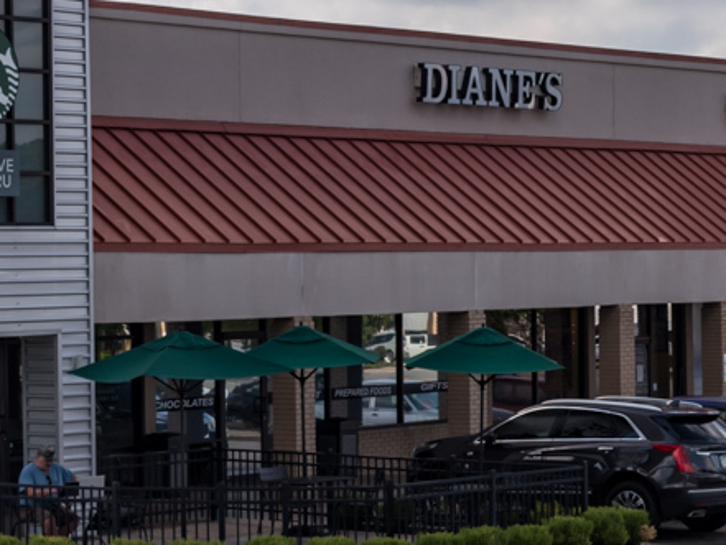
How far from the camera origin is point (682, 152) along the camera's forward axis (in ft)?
130

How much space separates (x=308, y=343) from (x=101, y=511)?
4.26 m

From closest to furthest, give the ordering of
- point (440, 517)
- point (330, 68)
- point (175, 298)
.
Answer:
point (440, 517), point (175, 298), point (330, 68)

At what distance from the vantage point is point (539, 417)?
2790 cm

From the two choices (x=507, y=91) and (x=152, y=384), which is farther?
(x=507, y=91)

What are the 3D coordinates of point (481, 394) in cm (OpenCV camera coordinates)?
(173, 177, 3229)

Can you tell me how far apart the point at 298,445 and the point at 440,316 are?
13.8 feet

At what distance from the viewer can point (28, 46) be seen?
26.9m

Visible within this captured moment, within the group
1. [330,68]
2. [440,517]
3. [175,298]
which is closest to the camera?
[440,517]

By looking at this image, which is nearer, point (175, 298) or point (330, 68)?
point (175, 298)

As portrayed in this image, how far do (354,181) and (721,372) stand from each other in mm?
8016

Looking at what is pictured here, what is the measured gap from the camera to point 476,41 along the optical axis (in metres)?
35.9

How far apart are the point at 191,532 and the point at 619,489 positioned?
6.02 m

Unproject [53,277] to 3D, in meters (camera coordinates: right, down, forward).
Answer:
(-3.65, 0.05, 27.03)

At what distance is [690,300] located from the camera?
1430 inches

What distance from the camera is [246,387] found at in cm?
3164

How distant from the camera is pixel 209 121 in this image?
1265 inches

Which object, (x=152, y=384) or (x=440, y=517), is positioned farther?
(x=152, y=384)

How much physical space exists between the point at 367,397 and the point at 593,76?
8.07 meters

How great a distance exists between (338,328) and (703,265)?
7.00 meters

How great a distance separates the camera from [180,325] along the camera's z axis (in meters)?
30.7

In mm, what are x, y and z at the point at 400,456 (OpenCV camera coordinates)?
(569, 2691, 32583)

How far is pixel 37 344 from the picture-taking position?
27.3 m
